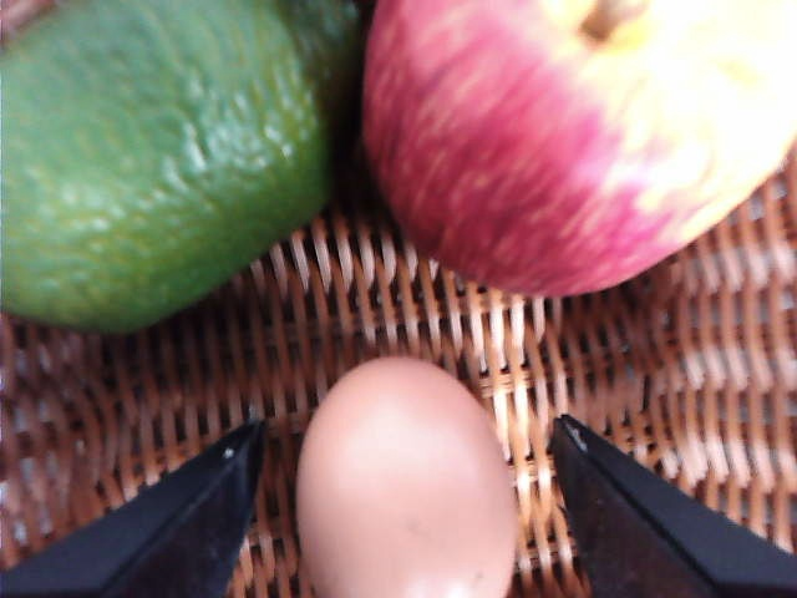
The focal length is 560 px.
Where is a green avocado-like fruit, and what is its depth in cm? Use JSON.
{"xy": [176, 127], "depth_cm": 8.4}
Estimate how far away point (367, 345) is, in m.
0.138
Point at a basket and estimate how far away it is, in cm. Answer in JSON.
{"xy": [674, 361], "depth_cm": 13.6}
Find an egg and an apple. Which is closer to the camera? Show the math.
Egg: pixel (405, 497), depth ≈ 10.1 cm
Apple: pixel (554, 142), depth ≈ 7.3 cm
Comparison: 7.3 < 10.1
Answer: apple
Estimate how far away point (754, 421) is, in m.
0.122
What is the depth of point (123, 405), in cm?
13.2
